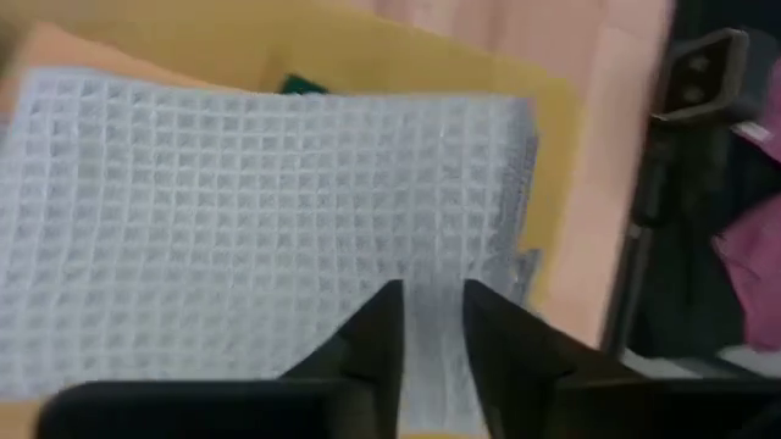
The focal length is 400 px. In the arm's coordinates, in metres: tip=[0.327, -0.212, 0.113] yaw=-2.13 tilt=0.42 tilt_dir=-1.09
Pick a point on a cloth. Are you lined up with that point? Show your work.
Cloth: at (215, 214)
Going straight down, the gripper lands at: (368, 261)
Error right in the image ≈ -0.063 m
Error up in the image ≈ 0.023 m
Image right, in the arm's axes = (cos(yaw), sin(yaw)) = (cos(-2.13), sin(-2.13)) = (-0.531, -0.848)
Image up, in the arm's axes = (-sin(yaw), cos(yaw)) = (0.848, -0.531)
Move = error right · image right + error up · image up = -0.063 · (-0.531, -0.848) + 0.023 · (0.848, -0.531) = (0.053, 0.041) m
Goal = tip + move = (0.327, -0.212) + (0.053, 0.041) = (0.380, -0.171) m
Length of the move = √(0.053² + 0.041²) = 0.067 m
Lined up (within 0.02 m)? 0.067 ≥ 0.02, so no
